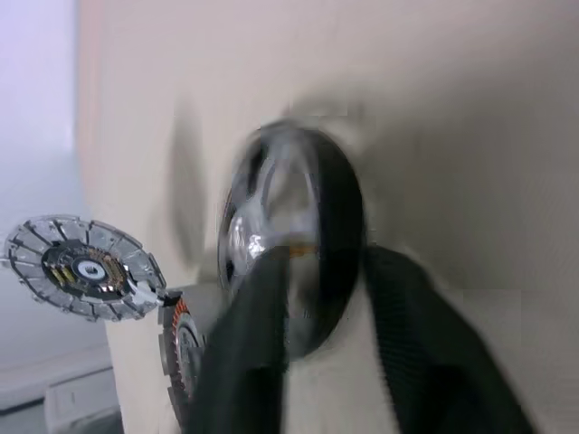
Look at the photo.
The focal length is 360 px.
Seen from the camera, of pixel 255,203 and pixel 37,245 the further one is pixel 37,245.
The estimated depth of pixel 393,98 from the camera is 3.9 inches.
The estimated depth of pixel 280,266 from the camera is 3.1 inches.
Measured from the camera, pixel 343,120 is 4.6 inches away.
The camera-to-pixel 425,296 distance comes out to 2.8 inches.
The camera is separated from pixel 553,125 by 2.9 inches.
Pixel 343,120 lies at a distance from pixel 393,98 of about 0.8 inches.
